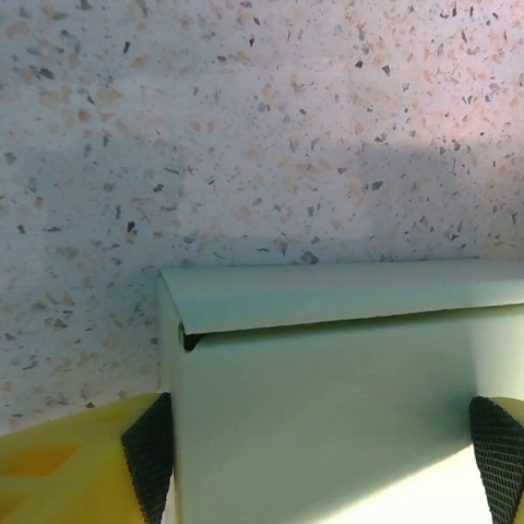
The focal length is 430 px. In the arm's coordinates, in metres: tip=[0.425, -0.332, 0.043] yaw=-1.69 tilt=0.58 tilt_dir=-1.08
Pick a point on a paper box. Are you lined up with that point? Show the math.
Paper box: pixel (378, 371)
Spot straight below the gripper: (328, 417)
Gap right in the image ≈ 0.006 m
Gap up in the image ≈ 0.013 m
Image right, in the arm's axes = (cos(yaw), sin(yaw)) = (cos(-1.69), sin(-1.69)) = (-0.119, -0.993)
Image up, in the arm's axes = (-sin(yaw), cos(yaw)) = (0.993, -0.119)
Move = gap right × image right + gap up × image up = 0.006 × (-0.119, -0.993) + 0.013 × (0.993, -0.119) = (0.012, -0.008) m
Goal = tip + move = (0.425, -0.332) + (0.012, -0.008) = (0.437, -0.340) m
Distance to move = √(0.012² + (-0.008)²) = 0.014 m
Lined up (within 0.02 m)? 0.014 < 0.02, so yes
